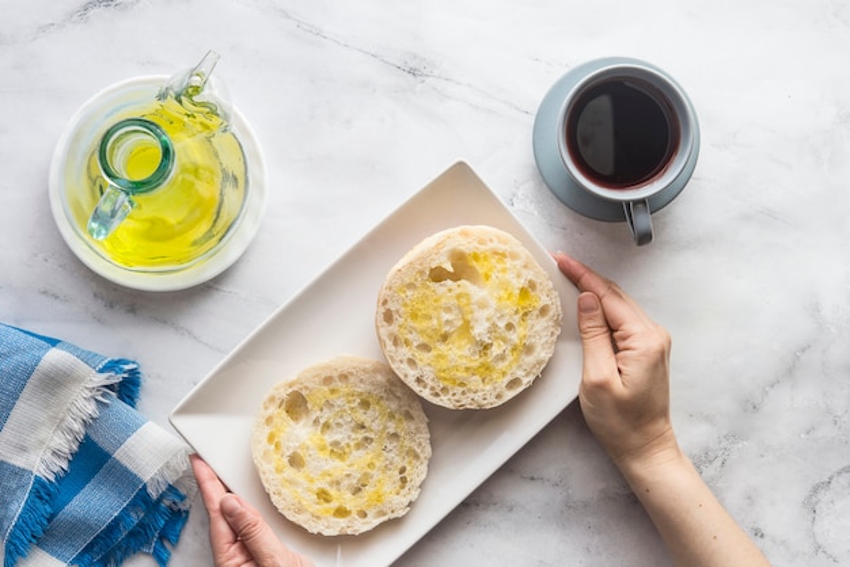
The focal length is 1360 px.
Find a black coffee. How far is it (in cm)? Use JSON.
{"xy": [621, 133], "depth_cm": 88.7}
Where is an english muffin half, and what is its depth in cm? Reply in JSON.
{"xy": [467, 318], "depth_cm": 88.7}
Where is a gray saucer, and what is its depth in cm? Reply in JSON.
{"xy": [556, 162], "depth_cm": 92.5}
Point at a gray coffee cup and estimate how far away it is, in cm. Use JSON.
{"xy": [617, 141], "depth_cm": 88.6}
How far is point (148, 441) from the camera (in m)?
0.933
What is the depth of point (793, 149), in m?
0.961
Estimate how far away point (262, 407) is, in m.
0.909
